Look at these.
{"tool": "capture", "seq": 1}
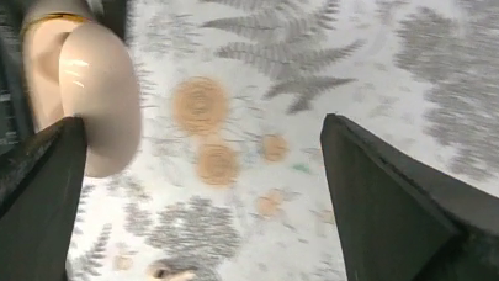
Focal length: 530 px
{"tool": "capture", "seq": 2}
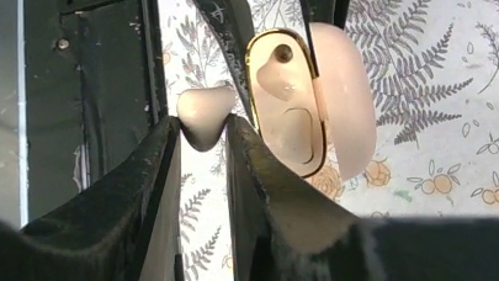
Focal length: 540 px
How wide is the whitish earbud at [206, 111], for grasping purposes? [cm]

1.2 cm

